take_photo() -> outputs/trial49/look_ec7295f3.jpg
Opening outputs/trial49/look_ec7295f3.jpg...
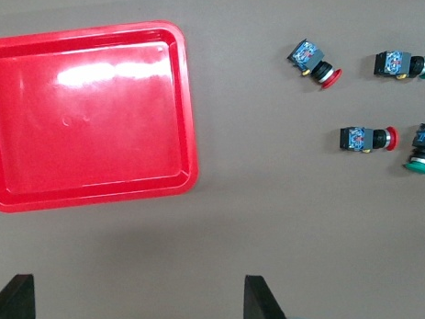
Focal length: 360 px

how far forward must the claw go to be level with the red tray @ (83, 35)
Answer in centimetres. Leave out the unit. 37.8
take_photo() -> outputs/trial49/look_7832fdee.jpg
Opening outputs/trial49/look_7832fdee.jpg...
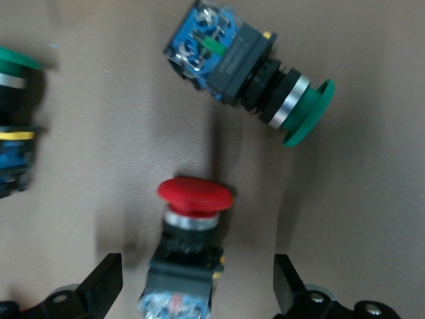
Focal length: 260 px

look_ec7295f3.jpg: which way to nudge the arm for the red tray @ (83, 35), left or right left
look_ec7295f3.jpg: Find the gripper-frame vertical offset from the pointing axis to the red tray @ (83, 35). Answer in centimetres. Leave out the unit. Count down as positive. -19.6
